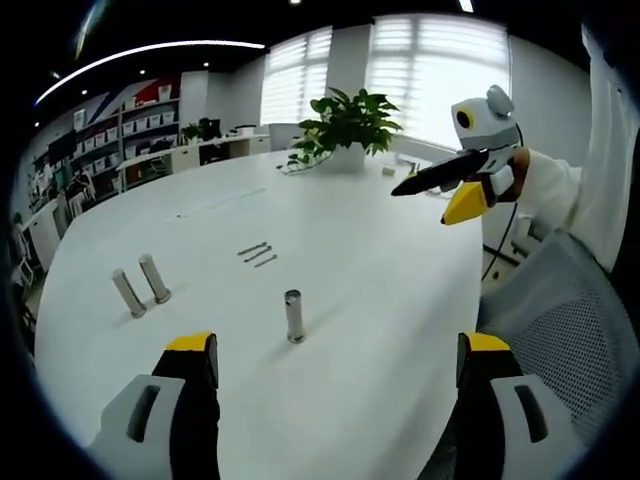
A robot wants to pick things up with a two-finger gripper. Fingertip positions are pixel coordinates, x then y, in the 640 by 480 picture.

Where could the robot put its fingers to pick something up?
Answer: [[265, 316], [322, 316]]

